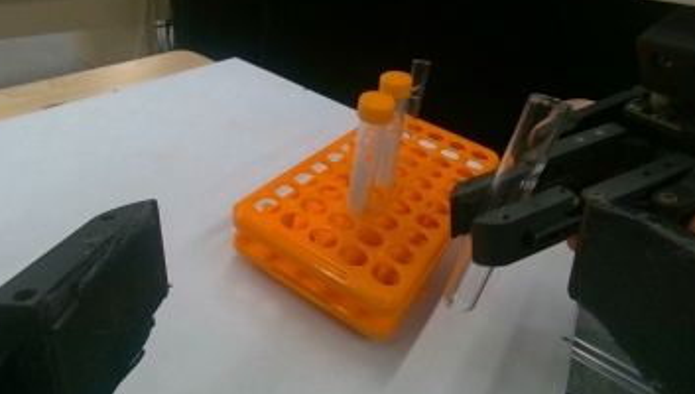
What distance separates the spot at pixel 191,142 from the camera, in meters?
About 0.410m from the camera.
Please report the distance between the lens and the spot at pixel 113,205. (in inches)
About 12.5in from the camera.
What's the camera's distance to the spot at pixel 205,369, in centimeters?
23.0cm or so.
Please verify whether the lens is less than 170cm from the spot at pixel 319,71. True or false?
true
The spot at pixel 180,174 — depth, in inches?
The camera is 14.4in from the spot at pixel 180,174.
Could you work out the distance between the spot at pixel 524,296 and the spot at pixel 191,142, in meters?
It's about 0.325m.
